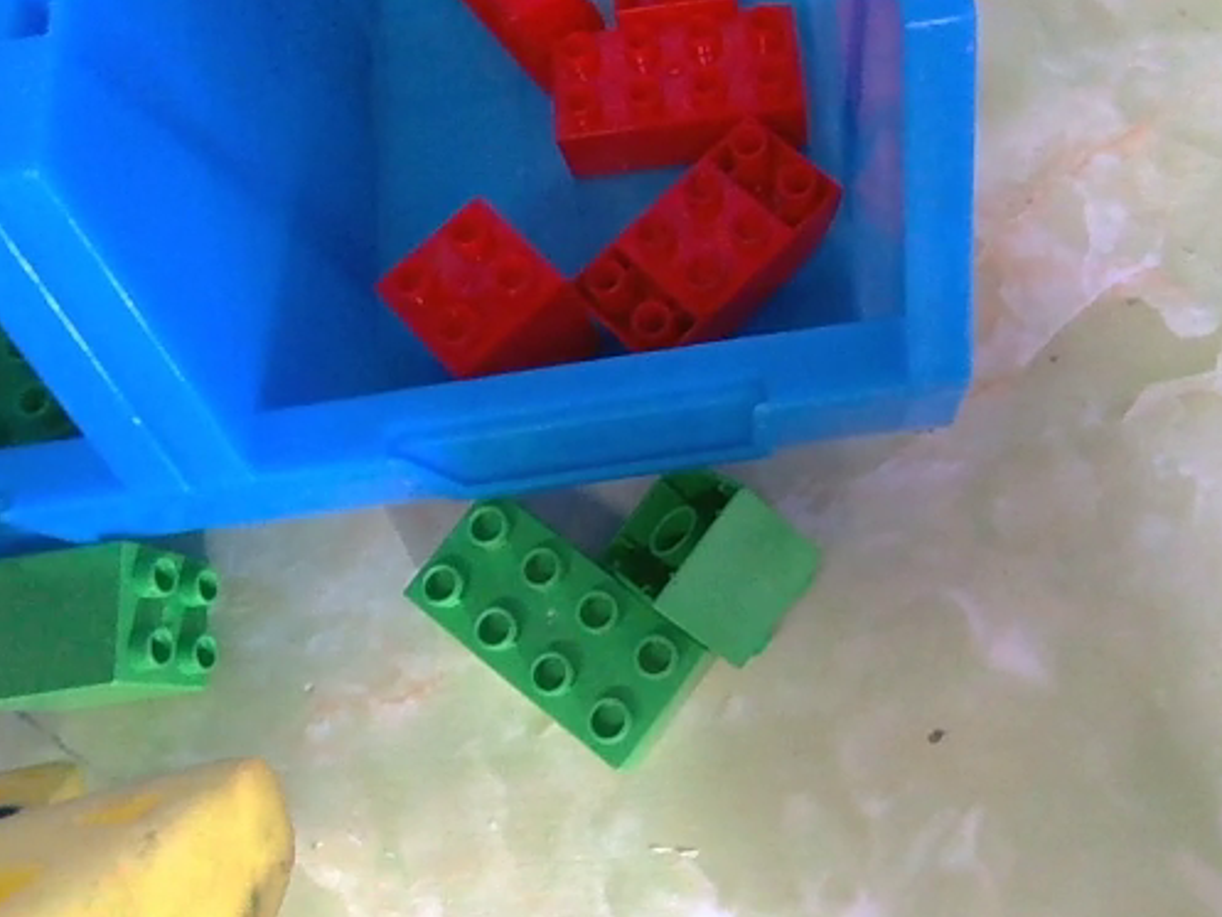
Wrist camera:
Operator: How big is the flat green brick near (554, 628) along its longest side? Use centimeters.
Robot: 6.4 centimeters
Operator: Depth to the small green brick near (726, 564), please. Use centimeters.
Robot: 20.3 centimeters
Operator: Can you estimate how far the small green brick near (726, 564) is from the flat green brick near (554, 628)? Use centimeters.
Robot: 4.1 centimeters
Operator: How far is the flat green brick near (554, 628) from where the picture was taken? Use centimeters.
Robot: 20.9 centimeters
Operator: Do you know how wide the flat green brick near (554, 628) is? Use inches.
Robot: 1.2 inches
